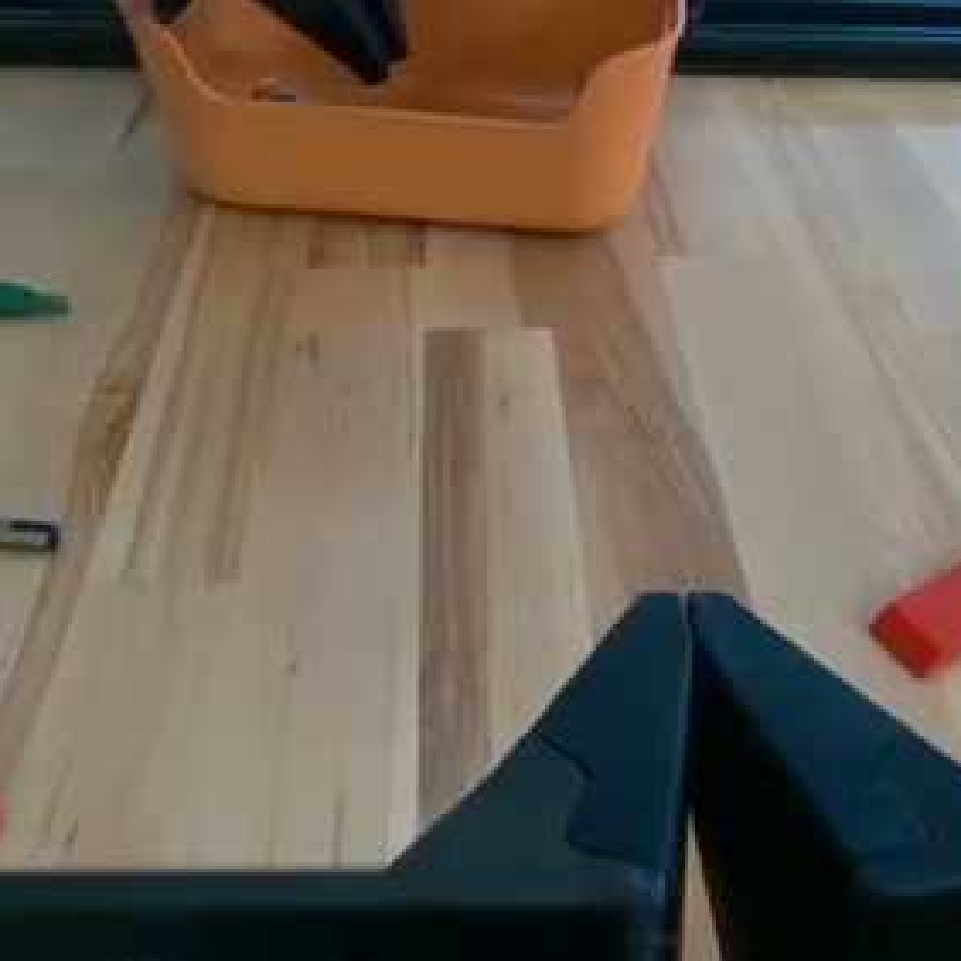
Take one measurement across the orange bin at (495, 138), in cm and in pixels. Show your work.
Real span ≈ 18.1 cm
Opposite edges: (138, 41), (661, 85)
Apparent span = sqrt((661 - 138)^2 + (85 - 41)^2) = 525 px
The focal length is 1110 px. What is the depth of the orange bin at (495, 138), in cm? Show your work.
Distance = focal length * real span / apparent span = 1110 * 18.1 / 525 = 38.3 cm
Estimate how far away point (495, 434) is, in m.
0.344
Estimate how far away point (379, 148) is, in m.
0.403
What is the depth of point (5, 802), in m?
0.239
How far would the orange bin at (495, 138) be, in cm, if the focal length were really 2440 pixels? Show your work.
Distance = focal length * real span / apparent span = 2440 * 18.1 / 525 = 84.1 cm
